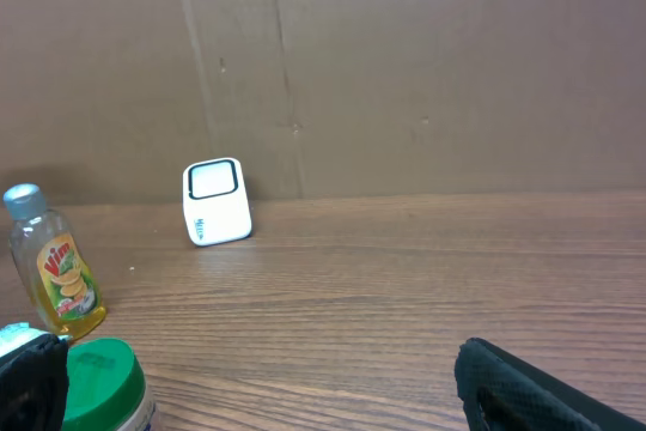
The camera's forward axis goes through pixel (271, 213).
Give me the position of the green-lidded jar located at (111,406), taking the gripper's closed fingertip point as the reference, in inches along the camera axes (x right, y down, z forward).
[-3.7, 3.1, 5.2]

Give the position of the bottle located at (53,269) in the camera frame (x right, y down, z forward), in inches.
[-8.4, 2.2, 14.9]

